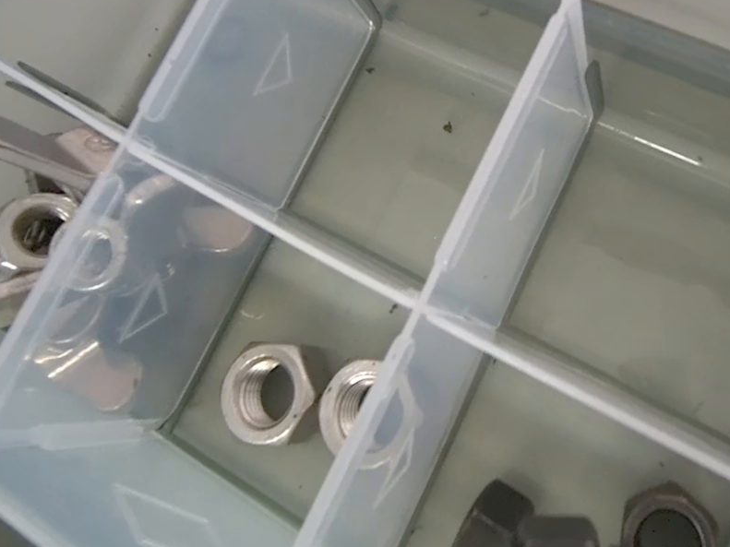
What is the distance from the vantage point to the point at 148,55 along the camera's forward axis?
22.4 cm

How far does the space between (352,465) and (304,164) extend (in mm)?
100

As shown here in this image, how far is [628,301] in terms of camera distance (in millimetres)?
147

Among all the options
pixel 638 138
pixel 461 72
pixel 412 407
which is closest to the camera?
pixel 412 407

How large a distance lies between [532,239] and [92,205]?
9.4 cm

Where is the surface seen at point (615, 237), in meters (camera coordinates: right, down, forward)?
(0.064, -0.009, 0.151)

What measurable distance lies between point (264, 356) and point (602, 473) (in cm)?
8.9

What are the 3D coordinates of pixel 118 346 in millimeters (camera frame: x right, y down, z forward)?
(-53, 15, 168)

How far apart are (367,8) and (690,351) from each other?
126 millimetres

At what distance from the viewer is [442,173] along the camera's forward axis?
0.174 metres

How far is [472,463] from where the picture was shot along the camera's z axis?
0.517 ft

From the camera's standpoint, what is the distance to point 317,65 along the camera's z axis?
6.98 inches

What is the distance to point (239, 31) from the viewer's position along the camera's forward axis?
0.153 meters

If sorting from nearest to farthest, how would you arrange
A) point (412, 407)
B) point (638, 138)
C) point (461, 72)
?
1. point (412, 407)
2. point (638, 138)
3. point (461, 72)

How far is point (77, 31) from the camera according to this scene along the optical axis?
20.7 centimetres

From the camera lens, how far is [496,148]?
4.35 inches

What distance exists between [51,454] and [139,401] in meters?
0.025

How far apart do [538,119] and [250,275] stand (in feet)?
0.335

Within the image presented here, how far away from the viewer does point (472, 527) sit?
0.446 feet

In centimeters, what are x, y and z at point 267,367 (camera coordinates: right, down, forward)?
(-2.2, 2.2, 17.9)

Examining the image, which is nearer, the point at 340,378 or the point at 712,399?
the point at 712,399

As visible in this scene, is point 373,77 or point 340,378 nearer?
point 340,378
